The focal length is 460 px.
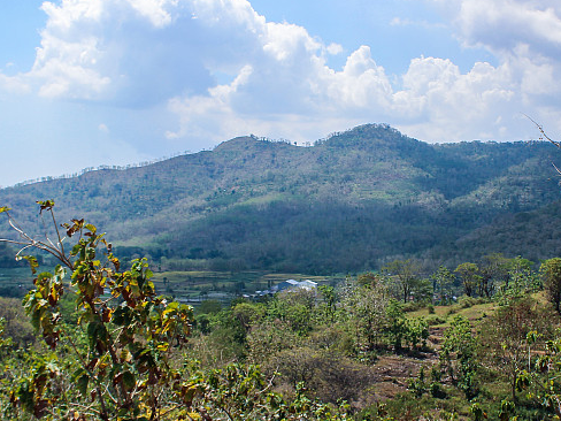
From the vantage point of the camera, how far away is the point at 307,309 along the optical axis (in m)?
39.2

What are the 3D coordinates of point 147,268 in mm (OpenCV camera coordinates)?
(-830, 371, 3093)

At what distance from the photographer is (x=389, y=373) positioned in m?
26.0

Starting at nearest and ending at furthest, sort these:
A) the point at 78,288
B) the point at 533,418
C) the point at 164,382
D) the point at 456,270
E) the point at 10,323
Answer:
the point at 78,288, the point at 164,382, the point at 533,418, the point at 10,323, the point at 456,270

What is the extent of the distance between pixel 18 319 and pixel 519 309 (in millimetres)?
40459

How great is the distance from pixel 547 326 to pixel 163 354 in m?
21.0

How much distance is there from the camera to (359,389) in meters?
21.6

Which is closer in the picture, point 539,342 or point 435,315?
point 539,342

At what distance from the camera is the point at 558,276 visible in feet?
112

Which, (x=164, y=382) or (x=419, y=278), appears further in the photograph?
(x=419, y=278)

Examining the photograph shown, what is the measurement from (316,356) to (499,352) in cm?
857

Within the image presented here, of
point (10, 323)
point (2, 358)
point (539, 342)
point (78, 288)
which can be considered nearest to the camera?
point (78, 288)

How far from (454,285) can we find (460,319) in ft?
163

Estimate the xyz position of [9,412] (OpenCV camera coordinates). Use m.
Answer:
(-4.22, 3.19, 7.94)

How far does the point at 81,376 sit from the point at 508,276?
62172 millimetres

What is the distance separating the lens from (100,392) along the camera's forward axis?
287 cm

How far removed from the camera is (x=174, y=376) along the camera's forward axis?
3.32 metres

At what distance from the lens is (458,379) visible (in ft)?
77.3

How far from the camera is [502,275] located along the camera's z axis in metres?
54.3

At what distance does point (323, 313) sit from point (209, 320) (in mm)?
9343

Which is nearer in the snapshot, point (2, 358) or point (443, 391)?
point (443, 391)

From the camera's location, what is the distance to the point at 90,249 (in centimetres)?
293

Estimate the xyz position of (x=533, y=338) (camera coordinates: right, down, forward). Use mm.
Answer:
(3509, 1776, 6036)
